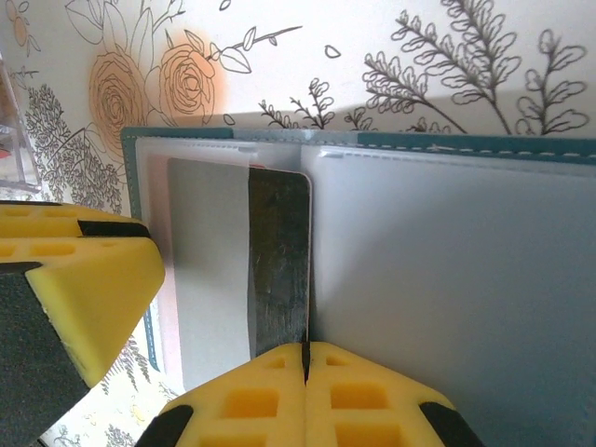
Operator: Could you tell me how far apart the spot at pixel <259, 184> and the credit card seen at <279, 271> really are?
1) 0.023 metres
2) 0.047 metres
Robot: 1)
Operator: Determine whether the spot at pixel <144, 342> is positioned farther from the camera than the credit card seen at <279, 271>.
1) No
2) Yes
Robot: 2)
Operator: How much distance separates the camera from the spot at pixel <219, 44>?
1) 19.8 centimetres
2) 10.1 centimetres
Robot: 2)
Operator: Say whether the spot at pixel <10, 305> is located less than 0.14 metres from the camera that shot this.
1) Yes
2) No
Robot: 1)
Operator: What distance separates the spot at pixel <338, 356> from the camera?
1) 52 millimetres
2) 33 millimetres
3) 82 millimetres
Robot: 3)
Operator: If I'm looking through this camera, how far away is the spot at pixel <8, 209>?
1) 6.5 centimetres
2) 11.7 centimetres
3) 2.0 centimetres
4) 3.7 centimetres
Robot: 2)
